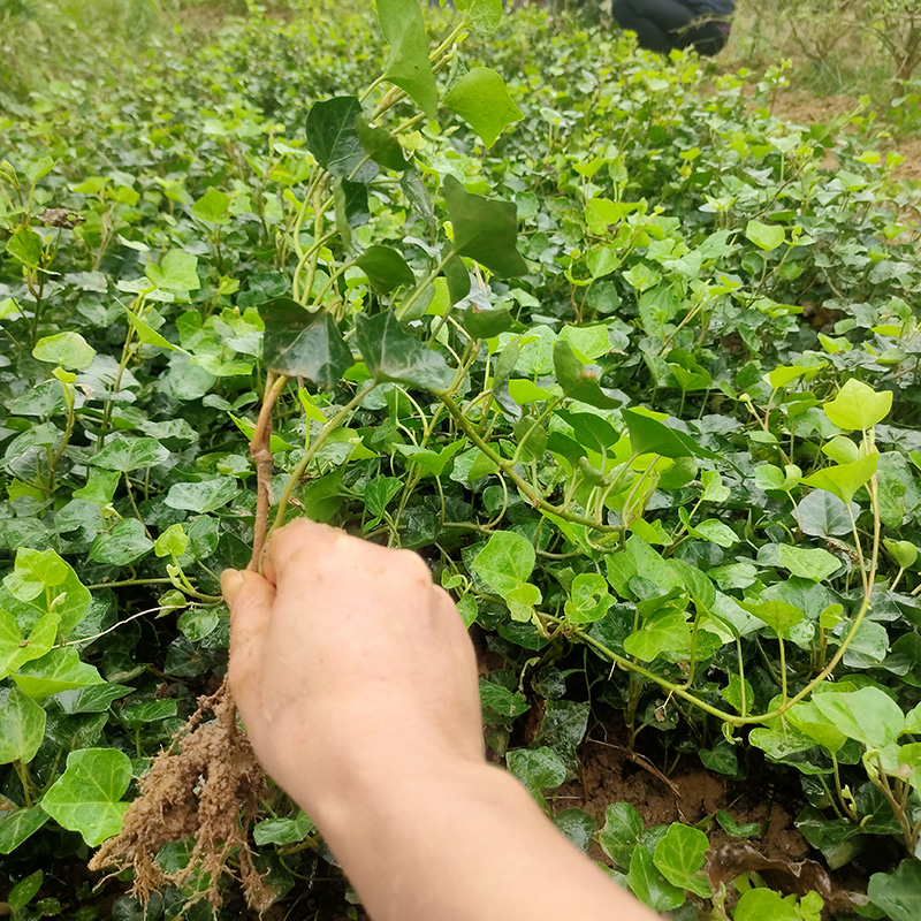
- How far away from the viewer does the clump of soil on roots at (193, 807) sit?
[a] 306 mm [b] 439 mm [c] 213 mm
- a
